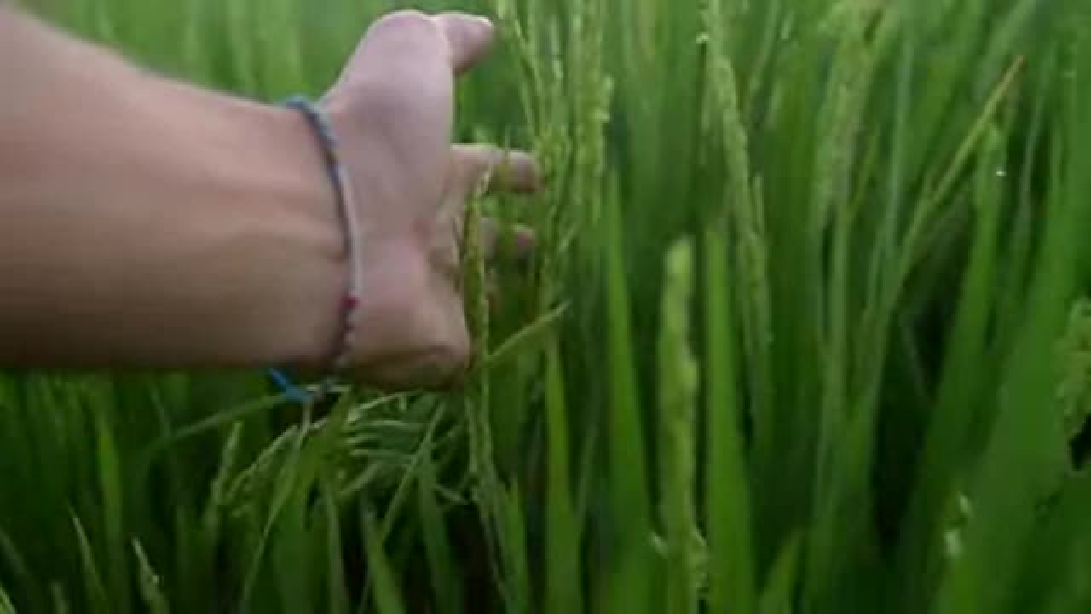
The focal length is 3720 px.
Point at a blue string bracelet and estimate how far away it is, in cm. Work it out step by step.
Position in the image: (352, 246)
Endpoints: (317, 106), (331, 386)
Apparent span = √((331 - 317)² + (386 - 106)²) = 280 px
Physical span ≈ 6.3 cm
Distance from the camera = focal length · physical span / apparent span = 3720 · 6.3 / 280 = 83.7 cm
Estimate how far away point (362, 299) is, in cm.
84.0
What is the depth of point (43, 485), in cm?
87.6
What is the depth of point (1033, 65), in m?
0.941
